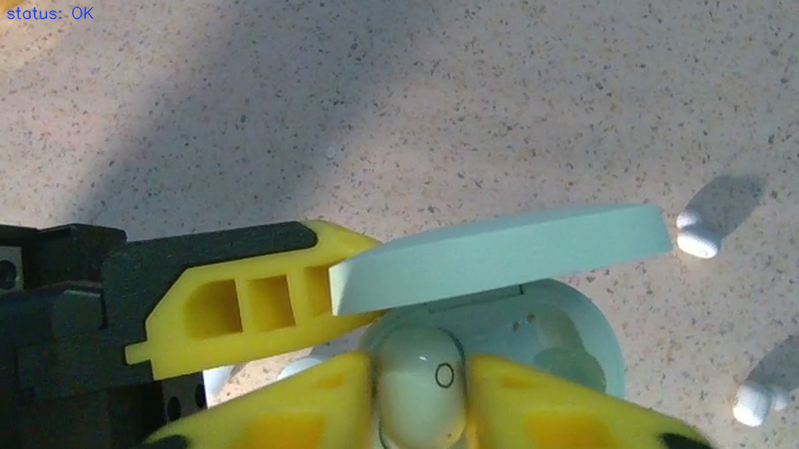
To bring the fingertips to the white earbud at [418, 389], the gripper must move 0.0 inches left, 0.1 inches down and 0.0 inches forward.
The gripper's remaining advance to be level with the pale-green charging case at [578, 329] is 0.6 inches.
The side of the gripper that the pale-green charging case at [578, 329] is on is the right.
